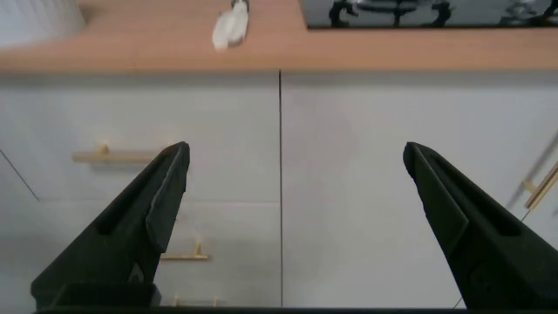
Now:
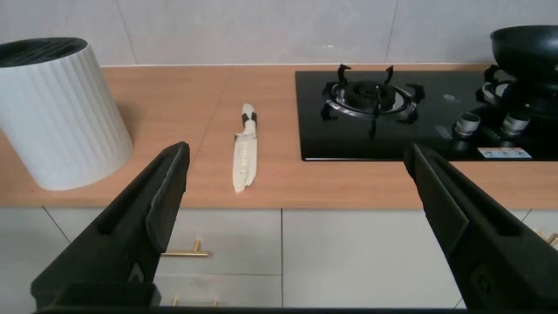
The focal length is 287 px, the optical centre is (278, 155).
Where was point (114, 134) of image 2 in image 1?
out of view
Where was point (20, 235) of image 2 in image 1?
out of view
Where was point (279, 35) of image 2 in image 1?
out of view
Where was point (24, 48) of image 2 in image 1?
out of view
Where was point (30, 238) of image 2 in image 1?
out of view
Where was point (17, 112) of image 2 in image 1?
out of view
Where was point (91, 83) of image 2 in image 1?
out of view
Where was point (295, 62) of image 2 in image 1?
out of view
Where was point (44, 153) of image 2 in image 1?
out of view
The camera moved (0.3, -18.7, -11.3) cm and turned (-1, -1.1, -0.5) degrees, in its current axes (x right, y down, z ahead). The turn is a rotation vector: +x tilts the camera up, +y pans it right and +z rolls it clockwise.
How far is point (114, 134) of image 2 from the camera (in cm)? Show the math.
Match in image 1: out of view, so can't triangulate
Depth by eye ≈ 50.4 cm
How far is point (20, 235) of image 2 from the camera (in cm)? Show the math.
Match in image 1: out of view, so can't triangulate
Depth by eye ≈ 49.5 cm
